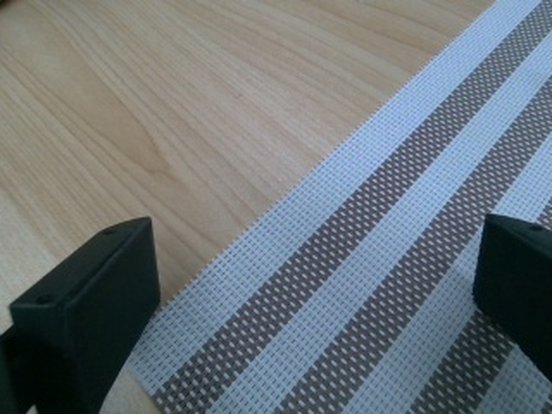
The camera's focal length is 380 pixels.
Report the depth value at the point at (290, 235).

The camera is separated from the point at (290, 235) by 107 millimeters.

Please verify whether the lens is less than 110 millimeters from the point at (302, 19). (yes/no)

no

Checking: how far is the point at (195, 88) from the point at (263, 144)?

The direct distance between the point at (195, 88) and the point at (263, 144) works out to 35 millimeters.

